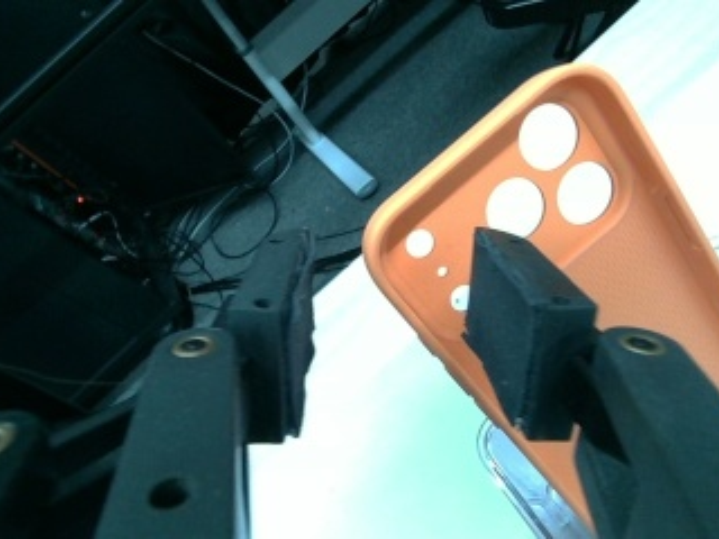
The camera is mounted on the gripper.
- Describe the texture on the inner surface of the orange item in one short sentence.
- It has a fine pattern of small dots.
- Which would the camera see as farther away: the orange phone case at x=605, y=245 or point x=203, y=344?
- the orange phone case at x=605, y=245
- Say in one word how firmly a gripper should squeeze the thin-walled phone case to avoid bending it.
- Gently
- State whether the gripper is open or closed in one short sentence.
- The gripper is open.
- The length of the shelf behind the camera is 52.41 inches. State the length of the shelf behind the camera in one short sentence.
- The shelf behind the camera is 52.41 inches long.
